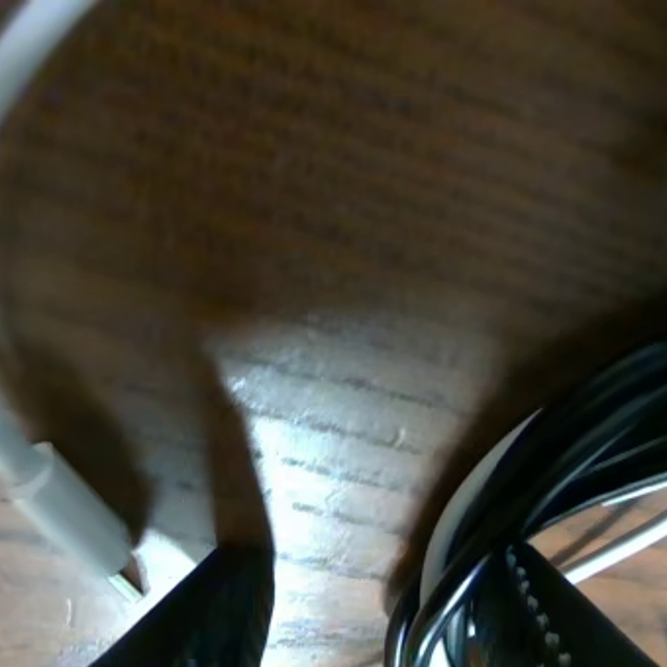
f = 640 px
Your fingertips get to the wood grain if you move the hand 0.4 cm to the left, 5.5 cm up and 0.2 cm back.
